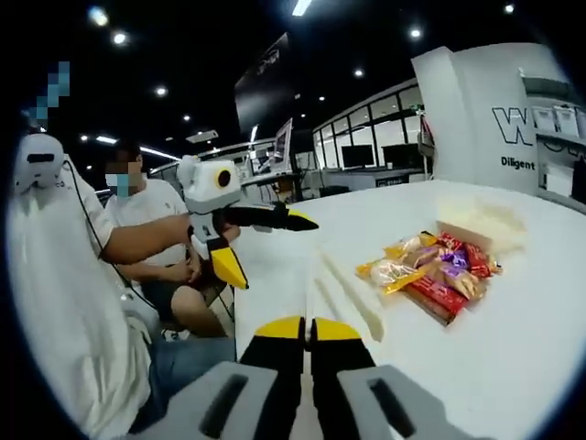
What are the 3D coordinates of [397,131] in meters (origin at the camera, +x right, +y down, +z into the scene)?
(1.856, -1.960, 3.163)

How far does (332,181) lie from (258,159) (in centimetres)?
291.0

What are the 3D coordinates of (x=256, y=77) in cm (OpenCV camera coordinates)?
(-24.2, -76.9, 72.6)

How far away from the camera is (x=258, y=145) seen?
4.904 m

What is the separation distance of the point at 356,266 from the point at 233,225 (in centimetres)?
18.4

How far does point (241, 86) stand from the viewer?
33.60 inches

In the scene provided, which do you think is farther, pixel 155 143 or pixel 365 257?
pixel 155 143

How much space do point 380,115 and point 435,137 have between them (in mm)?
1929

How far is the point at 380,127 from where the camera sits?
3.550 m

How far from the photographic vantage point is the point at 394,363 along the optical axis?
0.104 m

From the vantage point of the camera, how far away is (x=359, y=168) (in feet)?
9.184

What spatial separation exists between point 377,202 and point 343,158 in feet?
7.812

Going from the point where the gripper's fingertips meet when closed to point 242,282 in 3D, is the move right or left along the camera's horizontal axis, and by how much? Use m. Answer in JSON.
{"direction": "left", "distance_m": 0.066}

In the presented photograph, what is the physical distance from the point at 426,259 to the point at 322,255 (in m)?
0.153

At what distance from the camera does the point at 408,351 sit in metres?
0.110

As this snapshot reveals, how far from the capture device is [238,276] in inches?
6.31

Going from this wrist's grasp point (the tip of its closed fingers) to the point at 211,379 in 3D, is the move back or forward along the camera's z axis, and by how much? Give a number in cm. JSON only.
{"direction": "back", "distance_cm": 8.4}

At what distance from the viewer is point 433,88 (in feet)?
5.270

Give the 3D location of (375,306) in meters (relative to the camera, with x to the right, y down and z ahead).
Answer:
(0.068, 0.074, 0.166)

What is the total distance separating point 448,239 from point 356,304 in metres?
0.176

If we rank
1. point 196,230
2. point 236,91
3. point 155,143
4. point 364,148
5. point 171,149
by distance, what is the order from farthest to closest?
point 171,149, point 155,143, point 364,148, point 236,91, point 196,230

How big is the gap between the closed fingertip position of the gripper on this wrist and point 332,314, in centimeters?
5.2

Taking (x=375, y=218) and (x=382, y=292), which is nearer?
(x=382, y=292)

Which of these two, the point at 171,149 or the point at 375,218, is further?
the point at 171,149

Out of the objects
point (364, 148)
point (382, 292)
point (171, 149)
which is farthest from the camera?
point (171, 149)

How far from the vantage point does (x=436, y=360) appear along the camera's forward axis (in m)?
0.091

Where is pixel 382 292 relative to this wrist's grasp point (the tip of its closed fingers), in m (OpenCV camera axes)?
(0.071, 0.012, 0.058)
